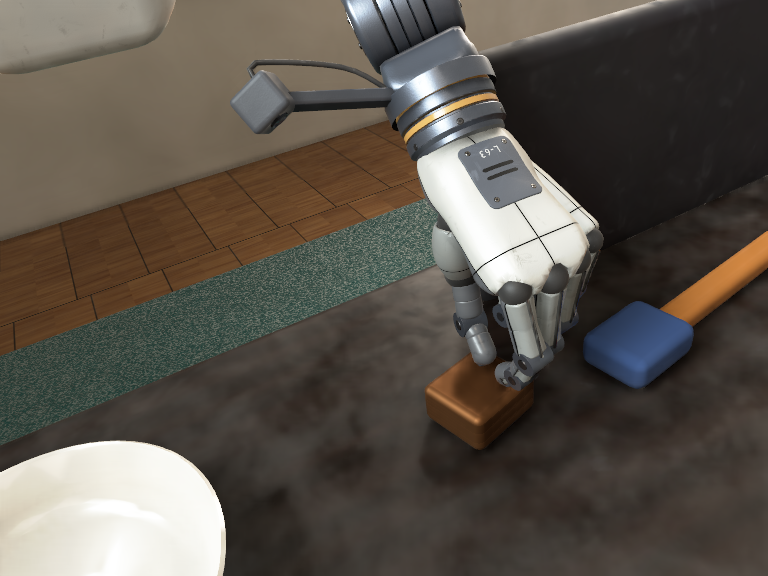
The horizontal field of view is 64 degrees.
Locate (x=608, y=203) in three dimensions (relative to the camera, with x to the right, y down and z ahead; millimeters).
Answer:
(187, -70, 513)

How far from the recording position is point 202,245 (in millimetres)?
2246

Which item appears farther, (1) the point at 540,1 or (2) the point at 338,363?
(1) the point at 540,1

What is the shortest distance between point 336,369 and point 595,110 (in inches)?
10.68

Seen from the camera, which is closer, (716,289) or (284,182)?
(716,289)

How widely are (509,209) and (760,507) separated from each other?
0.20m

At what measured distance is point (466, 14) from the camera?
3049 mm

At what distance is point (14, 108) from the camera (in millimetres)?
2315

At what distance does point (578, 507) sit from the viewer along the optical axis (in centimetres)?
33.4

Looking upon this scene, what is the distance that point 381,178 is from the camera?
2.53 m

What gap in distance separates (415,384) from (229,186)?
7.842 ft

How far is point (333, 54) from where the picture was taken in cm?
281.4

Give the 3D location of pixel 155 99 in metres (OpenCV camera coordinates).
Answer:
(-0.940, -0.775, 2.537)

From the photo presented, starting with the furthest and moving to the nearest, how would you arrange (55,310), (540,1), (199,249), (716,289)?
(540,1) > (199,249) > (55,310) > (716,289)

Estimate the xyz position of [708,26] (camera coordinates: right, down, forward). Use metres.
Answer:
(0.250, -0.202, 0.476)

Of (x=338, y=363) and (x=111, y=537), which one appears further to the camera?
(x=338, y=363)

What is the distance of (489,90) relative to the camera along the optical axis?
1.122ft

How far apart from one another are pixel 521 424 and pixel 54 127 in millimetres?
2543

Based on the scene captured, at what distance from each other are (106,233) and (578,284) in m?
2.42

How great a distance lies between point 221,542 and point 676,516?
0.758ft

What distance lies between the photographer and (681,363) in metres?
0.41

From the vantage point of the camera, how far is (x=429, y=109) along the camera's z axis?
0.33m

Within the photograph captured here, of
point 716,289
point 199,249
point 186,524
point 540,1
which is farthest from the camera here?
point 540,1
